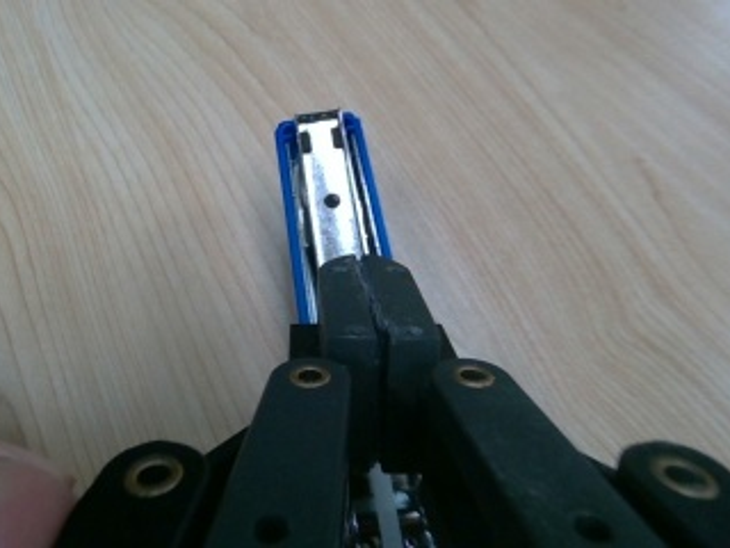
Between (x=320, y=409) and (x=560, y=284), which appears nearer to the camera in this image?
(x=320, y=409)

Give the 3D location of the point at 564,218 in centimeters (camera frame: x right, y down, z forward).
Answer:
(6.7, -1.9, 17.3)

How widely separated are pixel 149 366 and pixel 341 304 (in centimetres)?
8.5

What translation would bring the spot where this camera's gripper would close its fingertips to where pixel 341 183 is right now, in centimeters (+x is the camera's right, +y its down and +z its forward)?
(-0.5, -3.1, 1.2)

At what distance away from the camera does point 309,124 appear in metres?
0.140

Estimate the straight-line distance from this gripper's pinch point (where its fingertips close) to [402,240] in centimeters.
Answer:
6.0

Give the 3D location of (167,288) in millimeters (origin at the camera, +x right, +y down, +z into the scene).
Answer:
(-64, 5, 156)

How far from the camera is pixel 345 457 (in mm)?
60

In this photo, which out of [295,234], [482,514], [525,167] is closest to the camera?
[482,514]

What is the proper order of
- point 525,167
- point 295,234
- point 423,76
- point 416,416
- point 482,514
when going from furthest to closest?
point 423,76 → point 525,167 → point 295,234 → point 416,416 → point 482,514

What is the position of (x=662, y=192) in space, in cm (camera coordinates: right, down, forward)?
(10.2, -2.8, 18.0)

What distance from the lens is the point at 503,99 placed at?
0.200 meters

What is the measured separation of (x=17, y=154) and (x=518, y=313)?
0.194 meters

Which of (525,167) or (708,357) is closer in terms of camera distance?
(708,357)

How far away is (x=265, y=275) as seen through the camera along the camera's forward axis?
0.160 m

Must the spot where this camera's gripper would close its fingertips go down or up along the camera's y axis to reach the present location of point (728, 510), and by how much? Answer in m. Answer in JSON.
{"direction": "down", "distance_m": 0.016}

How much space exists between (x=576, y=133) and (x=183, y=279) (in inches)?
5.97

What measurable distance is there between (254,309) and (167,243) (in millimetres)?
40

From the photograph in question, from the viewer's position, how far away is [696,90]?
204mm

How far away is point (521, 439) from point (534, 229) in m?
0.120

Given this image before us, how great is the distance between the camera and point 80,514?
0.051 meters

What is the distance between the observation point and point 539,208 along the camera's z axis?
175 millimetres

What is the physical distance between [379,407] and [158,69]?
0.615 ft

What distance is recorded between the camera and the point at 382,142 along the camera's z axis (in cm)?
18.8

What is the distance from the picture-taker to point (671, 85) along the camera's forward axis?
0.205 metres

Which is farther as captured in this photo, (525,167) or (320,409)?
(525,167)

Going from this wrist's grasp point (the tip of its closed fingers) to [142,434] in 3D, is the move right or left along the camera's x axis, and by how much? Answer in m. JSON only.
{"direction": "left", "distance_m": 0.061}
